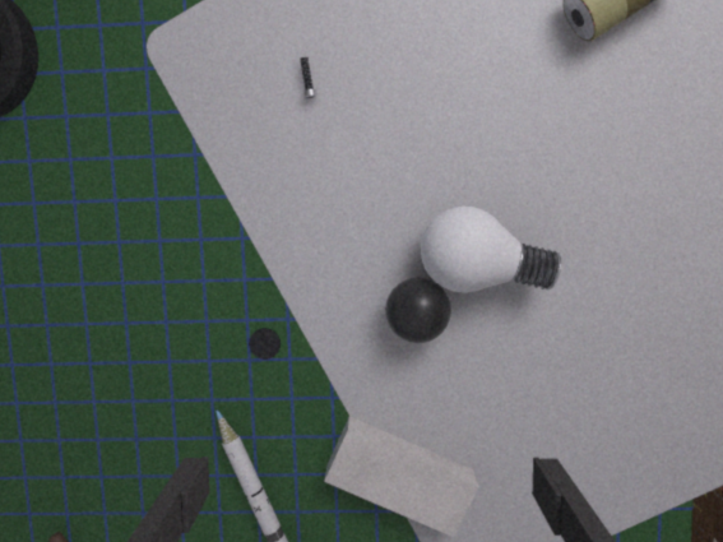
Query: From where this photo was taken, how far away is the block at 402,476 (cm)? Just the number.
Result: 38.1
Query: Relative to the camera, is the ball at 417,310 farther off than the surface at 61,477?
Result: no
Query: What is the depth value of the coin at 264,343 (cm)? Just the number.
Result: 39.2
Query: i need the depth for the bulb at 482,254
Use cm. Just the number.
Result: 32.6
Query: Depth reading at the marker at 255,494 (cm)? Just the number.
Result: 39.8
Query: Where along the depth axis is the bolt at 307,79, counting from the camera (cm)? Just the number.
Result: 35.9
Query: Compute the depth of the surface at 111,240 in camera coordinates. Use cm. Just the number.
Result: 38.6
